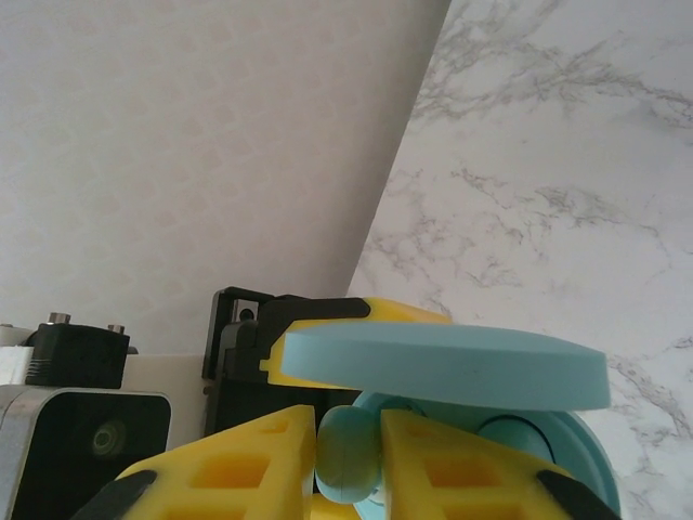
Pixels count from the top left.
Operator: From the spot at (371,491), how far is the spot at (556,52) (cm)?
Robot: 54
Operator: Need the closer of the spot at (664,426) and the spot at (204,403) to the camera.
Robot: spot at (204,403)
Operator: Checking: how far is the spot at (556,52) from my camera right now (cm)?
Robot: 48
Operator: Is the spot at (541,407) further back in the scene than the spot at (223,416)? True or false?
Robot: False.
Operator: how much behind the spot at (371,491) is the spot at (377,88)
In cm, please.
Robot: 63
